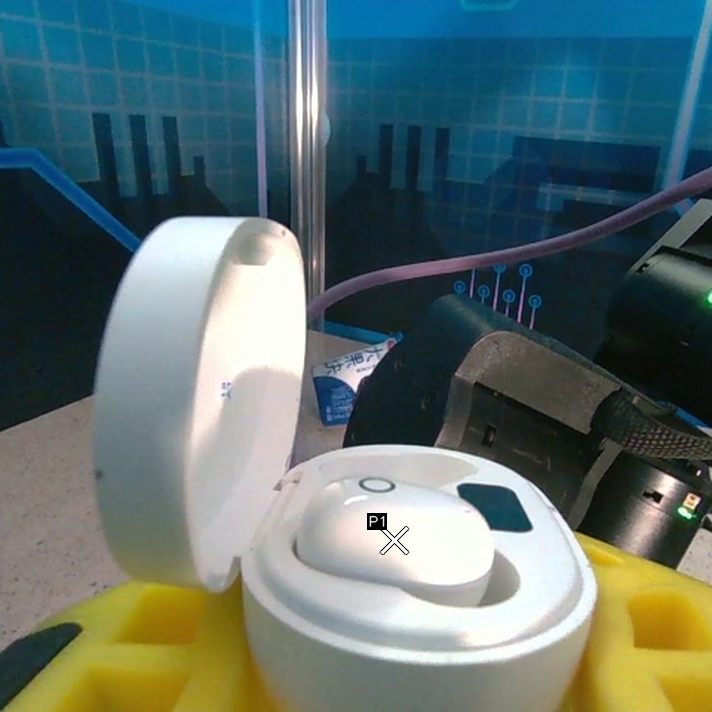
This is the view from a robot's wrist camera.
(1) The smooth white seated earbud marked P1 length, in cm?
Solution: 2.1 cm
